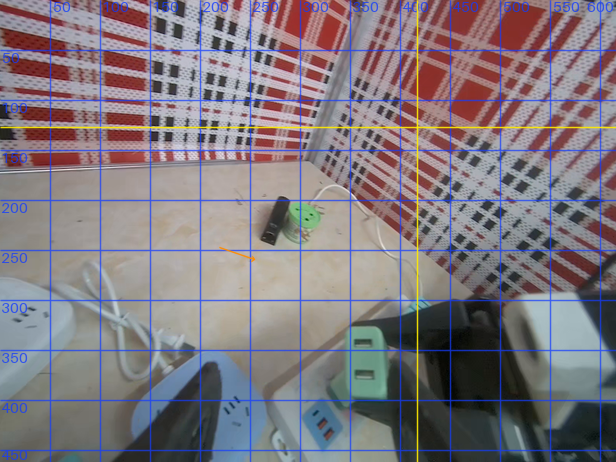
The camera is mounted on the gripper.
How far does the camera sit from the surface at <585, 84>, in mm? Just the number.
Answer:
495
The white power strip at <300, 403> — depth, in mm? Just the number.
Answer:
273
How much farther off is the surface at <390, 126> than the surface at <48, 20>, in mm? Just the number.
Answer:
380
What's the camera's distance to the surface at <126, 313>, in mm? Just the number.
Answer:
285
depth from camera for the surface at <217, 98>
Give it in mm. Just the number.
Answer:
620
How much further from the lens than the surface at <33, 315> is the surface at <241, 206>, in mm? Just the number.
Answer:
308
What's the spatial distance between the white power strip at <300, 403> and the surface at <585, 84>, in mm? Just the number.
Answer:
719
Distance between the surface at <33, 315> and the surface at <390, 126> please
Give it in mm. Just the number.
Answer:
797
